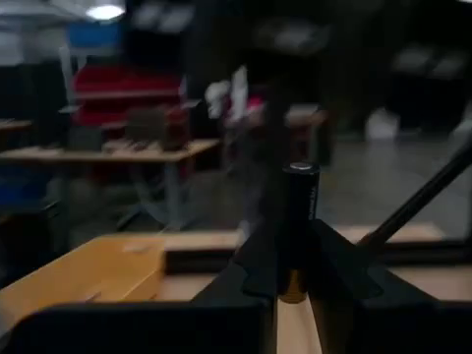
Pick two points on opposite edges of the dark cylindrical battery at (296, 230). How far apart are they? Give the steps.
Real size ≈ 4.2 cm
Opposite edges: (290, 302), (302, 162)
Size in the image = √((302 - 290)² + (302 - 162)²) = 141 px
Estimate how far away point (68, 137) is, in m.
2.671
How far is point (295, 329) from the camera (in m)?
0.434
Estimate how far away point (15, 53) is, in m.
3.605
